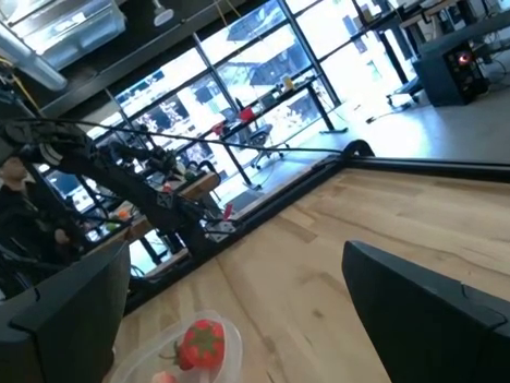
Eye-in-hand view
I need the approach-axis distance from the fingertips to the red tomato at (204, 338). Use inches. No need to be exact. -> 9in
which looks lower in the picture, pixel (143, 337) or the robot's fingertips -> pixel (143, 337)
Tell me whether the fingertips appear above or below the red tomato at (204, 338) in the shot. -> above
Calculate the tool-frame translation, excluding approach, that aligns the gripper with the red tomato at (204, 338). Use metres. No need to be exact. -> left by 0.02m, down by 0.24m
